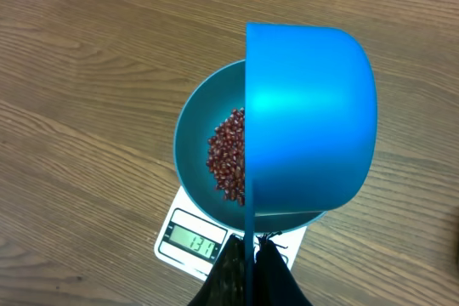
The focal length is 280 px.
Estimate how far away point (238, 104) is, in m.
0.317
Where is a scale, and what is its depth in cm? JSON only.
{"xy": [193, 236], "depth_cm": 31.5}
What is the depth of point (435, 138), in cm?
34.2
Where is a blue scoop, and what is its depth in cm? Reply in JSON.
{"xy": [312, 103], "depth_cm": 9.1}
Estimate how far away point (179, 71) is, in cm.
39.2
